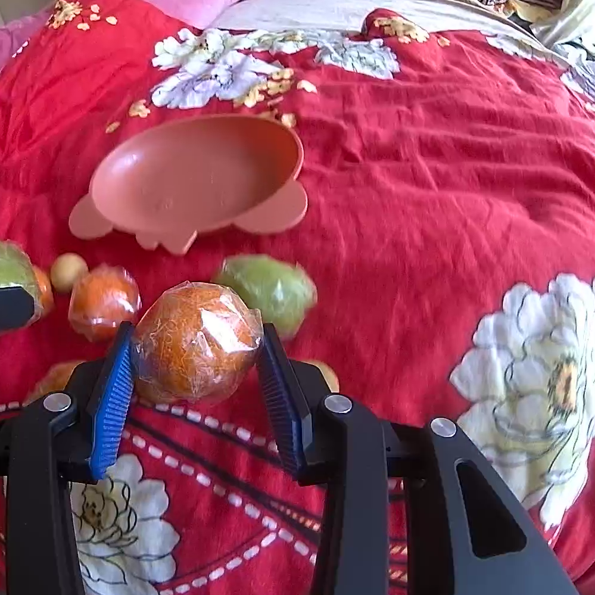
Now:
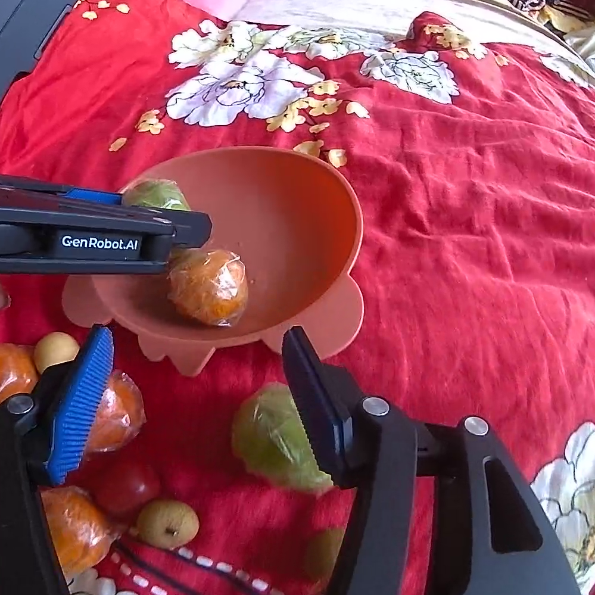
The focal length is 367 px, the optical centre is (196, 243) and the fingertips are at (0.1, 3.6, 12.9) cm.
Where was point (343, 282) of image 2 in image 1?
[290, 185]
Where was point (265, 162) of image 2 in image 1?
[229, 124]
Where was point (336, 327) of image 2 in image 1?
[285, 214]
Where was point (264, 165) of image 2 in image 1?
[229, 126]
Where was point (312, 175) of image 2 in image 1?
[266, 129]
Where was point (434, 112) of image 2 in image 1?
[372, 83]
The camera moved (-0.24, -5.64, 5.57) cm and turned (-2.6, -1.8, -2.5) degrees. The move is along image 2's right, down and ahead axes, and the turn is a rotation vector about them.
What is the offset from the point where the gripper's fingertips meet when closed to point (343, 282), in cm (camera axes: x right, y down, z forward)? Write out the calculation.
Same point in image 1: (290, 185)
Lens distortion: small
Without the rotation = (290, 185) rotated by (2.6, 1.8, 2.5) degrees = (306, 172)
Parallax in y = 172 - 282 = -110 px
Pixels from centre = 172 - 243 = -71 px
Depth = (focal length × move down - pixels from centre × move ahead) / parallax = (367 × (-5.64) - (-71) × 5.57) / (-110) = (-2069.88 - (-395.47)) / (-110) = -1674.41 / (-110) = 15.2 cm
Right of the camera ≈ 6.6 cm
Down from the camera ≈ 1.7 cm
Offset = (right, down, depth) - fingertips = (6.6, 1.7, 15.2) - (0.1, 3.6, 12.9) = (6.5, -1.9, 2.3) cm
Between the fingers? no
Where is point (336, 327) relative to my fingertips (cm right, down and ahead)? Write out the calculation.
Same point in image 1: (285, 214)
Lens distortion: small
Without the rotation = (285, 214) rotated by (2.6, 1.8, 2.5) degrees = (299, 201)
Parallax in y = 201 - 327 = -126 px
Pixels from centre = 201 - 243 = -42 px
Depth = (focal length × move down - pixels from centre × move ahead) / parallax = (367 × (-5.64) - (-42) × 5.57) / (-126) = (-2069.88 - (-233.94)) / (-126) = -1835.94 / (-126) = 14.6 cm
Right of the camera ≈ 6.0 cm
Down from the camera ≈ 3.6 cm
Offset = (right, down, depth) - fingertips = (6.0, 3.6, 14.6) - (0.1, 3.6, 12.9) = (5.9, 0.0, 1.7) cm
Between the fingers? no
